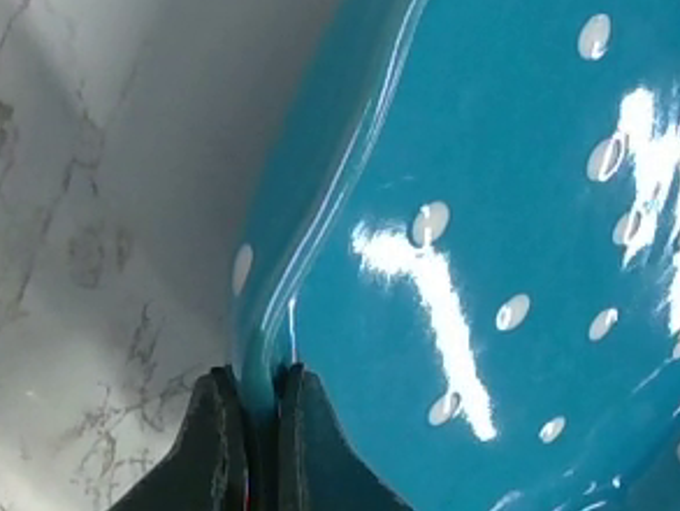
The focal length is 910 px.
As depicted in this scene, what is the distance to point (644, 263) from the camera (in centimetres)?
21.4

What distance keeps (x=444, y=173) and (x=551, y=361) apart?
70mm

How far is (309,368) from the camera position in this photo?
15.2 cm

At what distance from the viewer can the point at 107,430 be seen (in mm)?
166

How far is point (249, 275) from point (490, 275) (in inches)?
2.73

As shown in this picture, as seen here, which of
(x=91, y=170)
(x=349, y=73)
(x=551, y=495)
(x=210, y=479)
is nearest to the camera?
(x=210, y=479)

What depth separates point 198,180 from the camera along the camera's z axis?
16.0cm

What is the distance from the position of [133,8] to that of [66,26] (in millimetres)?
12

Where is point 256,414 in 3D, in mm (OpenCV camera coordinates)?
(-11, 21, 119)

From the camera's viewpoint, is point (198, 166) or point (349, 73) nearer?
point (349, 73)

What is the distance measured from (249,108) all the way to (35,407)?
6.4cm

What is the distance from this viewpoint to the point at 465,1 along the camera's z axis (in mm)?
142

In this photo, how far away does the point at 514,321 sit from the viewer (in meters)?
0.190

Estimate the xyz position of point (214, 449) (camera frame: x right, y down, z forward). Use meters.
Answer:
(-0.015, 0.023, 0.104)

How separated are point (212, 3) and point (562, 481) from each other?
15.2 cm

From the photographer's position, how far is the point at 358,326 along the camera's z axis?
0.157 meters

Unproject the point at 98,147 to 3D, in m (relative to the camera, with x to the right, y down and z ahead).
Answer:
(-0.038, -0.017, 0.140)

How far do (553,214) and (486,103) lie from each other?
0.121 feet

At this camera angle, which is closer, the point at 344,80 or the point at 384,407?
the point at 344,80

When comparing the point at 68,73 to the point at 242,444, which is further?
the point at 68,73

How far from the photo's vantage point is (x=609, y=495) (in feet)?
0.793

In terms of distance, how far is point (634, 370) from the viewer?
0.767 ft

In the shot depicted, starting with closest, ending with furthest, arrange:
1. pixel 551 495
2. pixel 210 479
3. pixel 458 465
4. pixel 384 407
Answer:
pixel 210 479
pixel 384 407
pixel 458 465
pixel 551 495
